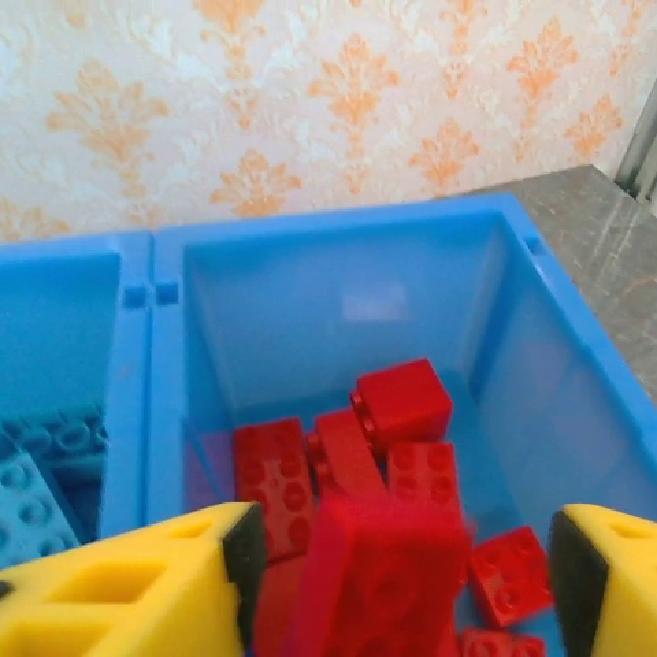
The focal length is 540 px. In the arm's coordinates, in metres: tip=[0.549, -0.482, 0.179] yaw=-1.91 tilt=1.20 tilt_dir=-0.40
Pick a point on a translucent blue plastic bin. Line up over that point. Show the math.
Translucent blue plastic bin: pixel (278, 308)
Where the gripper would land: below the image
Error right in the image ≈ -0.047 m
Error up in the image ≈ 0.128 m
Image right, in the arm's axes = (cos(yaw), sin(yaw)) = (cos(-1.91), sin(-1.91)) = (-0.333, -0.943)
Image up, in the arm's axes = (-sin(yaw), cos(yaw)) = (0.943, -0.333)
Move = error right × image right + error up × image up = -0.047 × (-0.333, -0.943) + 0.128 × (0.943, -0.333) = (0.136, 0.002) m
New position = tip + move = (0.549, -0.482) + (0.136, 0.002) = (0.685, -0.480) m
Length of the move = √(0.136² + 0.002²) = 0.136 m
Lined up before the move (within 0.02 m)? 0.136 ≥ 0.02, so no
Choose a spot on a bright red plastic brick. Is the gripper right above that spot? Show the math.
Bright red plastic brick: pixel (509, 582)
Where the gripper would land: below the image
Error right in the image ≈ 0.056 m
Error up in the image ≈ 0.034 m
Image right, in the arm's axes = (cos(yaw), sin(yaw)) = (cos(-1.91), sin(-1.91)) = (-0.333, -0.943)
Image up, in the arm's axes = (-sin(yaw), cos(yaw)) = (0.943, -0.333)
Move = error right × image right + error up × image up = 0.056 × (-0.333, -0.943) + 0.034 × (0.943, -0.333) = (0.013, -0.064) m
New position = tip + move = (0.549, -0.482) + (0.013, -0.064) = (0.562, -0.546) m
Length of the move = √(0.013² + (-0.064)²) = 0.065 m
Lined up (within 0.02 m)? 0.065 ≥ 0.02, so no
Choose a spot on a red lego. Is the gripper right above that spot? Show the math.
Red lego: pixel (400, 403)
Where the gripper would land: below the image
Error right in the image ≈ 0.010 m
Error up in the image ≈ 0.110 m
Image right, in the arm's axes = (cos(yaw), sin(yaw)) = (cos(-1.91), sin(-1.91)) = (-0.333, -0.943)
Image up, in the arm's axes = (-sin(yaw), cos(yaw)) = (0.943, -0.333)
Move = error right × image right + error up × image up = 0.010 × (-0.333, -0.943) + 0.110 × (0.943, -0.333) = (0.100, -0.046) m
New position = tip + move = (0.549, -0.482) + (0.100, -0.046) = (0.649, -0.528) m
Length of the move = √(0.100² + (-0.046)²) = 0.110 m
Lined up (within 0.02 m)? 0.110 ≥ 0.02, so no
